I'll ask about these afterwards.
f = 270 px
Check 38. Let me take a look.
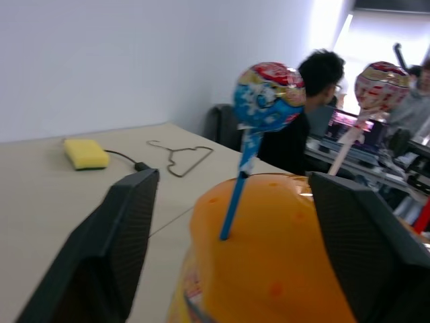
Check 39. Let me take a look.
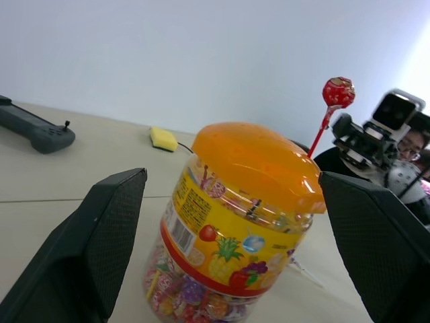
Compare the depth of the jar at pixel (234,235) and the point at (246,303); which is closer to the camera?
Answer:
the jar at pixel (234,235)
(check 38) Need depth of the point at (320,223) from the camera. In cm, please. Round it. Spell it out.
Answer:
ten centimetres
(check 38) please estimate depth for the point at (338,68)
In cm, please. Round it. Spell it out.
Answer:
one hundred six centimetres
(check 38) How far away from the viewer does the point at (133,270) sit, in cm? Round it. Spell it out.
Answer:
seven centimetres
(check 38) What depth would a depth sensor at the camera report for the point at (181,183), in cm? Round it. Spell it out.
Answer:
sixty-two centimetres
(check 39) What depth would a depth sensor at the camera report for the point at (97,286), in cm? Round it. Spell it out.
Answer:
six centimetres
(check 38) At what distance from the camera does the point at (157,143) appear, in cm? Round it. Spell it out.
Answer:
seventy-nine centimetres
